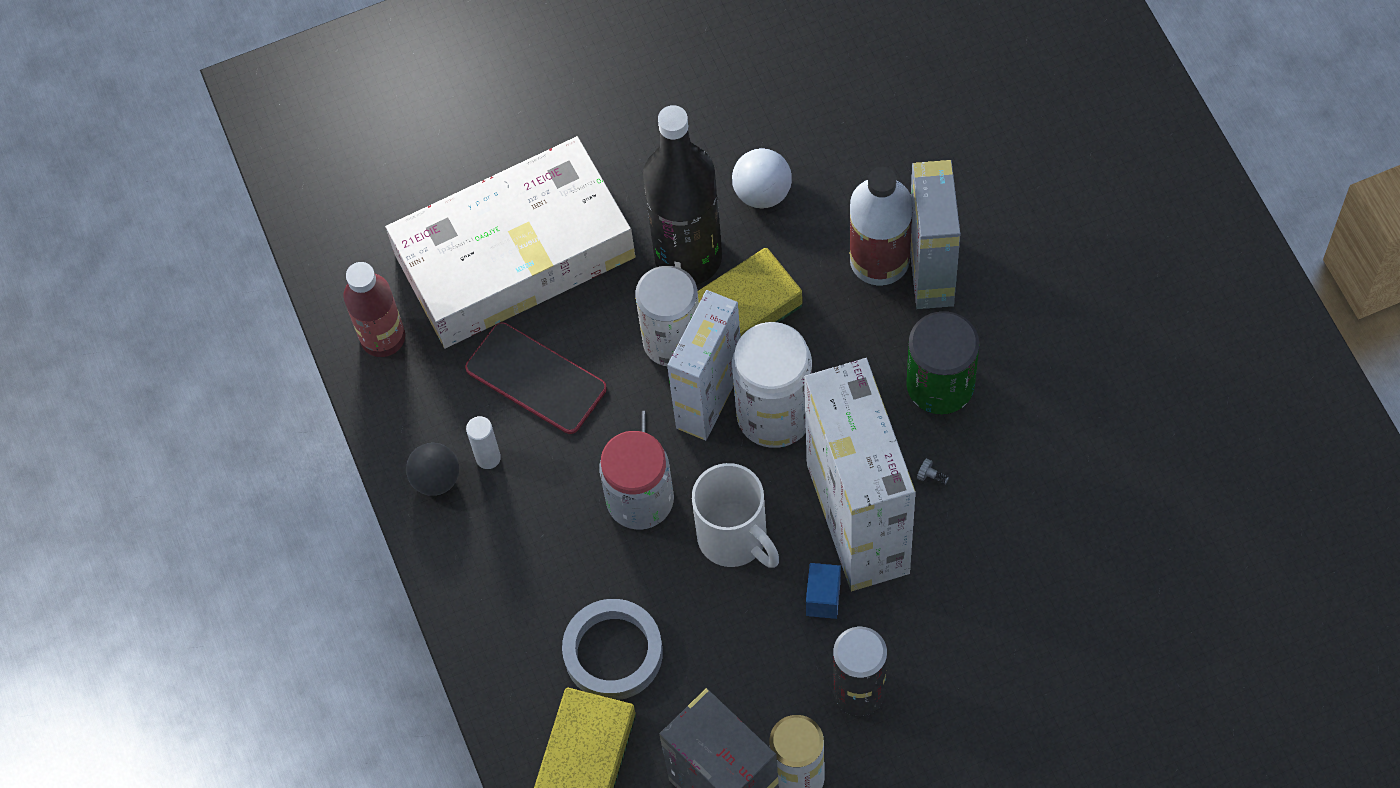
how far apart the jar @ (771, 384) and the box @ (859, 474)
Roughly is fine.
=> About 18 centimeters.
Tell me the distance from the viewpoint to the box @ (859, 474). Roughly is fine.
=> About 256 centimeters.
How far into the scene is the jar @ (771, 384), counting from the camera? Roughly is fine.
=> About 269 centimeters.
camera distance: the spot at (51, 634) less than the ball @ (432, 469)?
=> No.
Depth of the spot at (98, 758) from the viewer? Roughly is fine.
=> About 357 centimeters.
